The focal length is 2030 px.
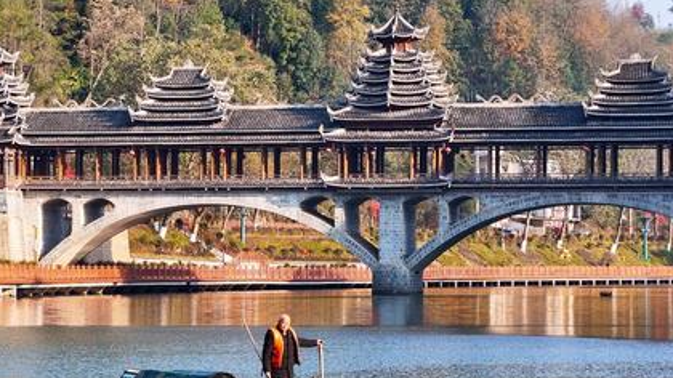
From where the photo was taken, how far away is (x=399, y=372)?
66402 millimetres

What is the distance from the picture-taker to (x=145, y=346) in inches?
3093

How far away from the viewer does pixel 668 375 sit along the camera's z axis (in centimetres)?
6536

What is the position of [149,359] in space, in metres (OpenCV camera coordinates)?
(-6.61, 6.05, 71.69)

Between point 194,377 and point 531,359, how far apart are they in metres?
23.2

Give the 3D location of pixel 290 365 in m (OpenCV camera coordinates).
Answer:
(-1.13, 4.39, 50.17)

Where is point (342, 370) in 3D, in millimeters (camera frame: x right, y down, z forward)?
(185, 6007, 66884)

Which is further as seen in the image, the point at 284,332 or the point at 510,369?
the point at 510,369

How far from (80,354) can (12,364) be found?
5630 mm

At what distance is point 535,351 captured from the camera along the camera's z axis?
77454mm

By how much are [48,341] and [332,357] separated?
43.0 ft

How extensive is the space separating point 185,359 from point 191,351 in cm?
419

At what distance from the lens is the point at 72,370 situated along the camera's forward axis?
215ft

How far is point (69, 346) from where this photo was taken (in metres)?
77.1

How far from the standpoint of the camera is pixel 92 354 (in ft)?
240

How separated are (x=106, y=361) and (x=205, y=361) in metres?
3.46

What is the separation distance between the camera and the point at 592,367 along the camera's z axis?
69.0m

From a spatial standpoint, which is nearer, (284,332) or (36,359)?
(284,332)

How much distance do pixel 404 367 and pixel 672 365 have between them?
9223 millimetres

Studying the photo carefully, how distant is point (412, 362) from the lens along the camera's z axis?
70.9m
